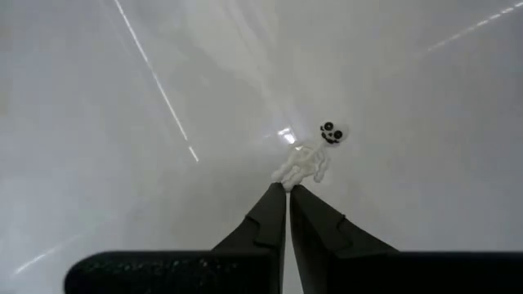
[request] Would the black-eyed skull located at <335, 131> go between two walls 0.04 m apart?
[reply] yes
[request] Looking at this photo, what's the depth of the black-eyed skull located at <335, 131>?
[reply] about 16.5 cm
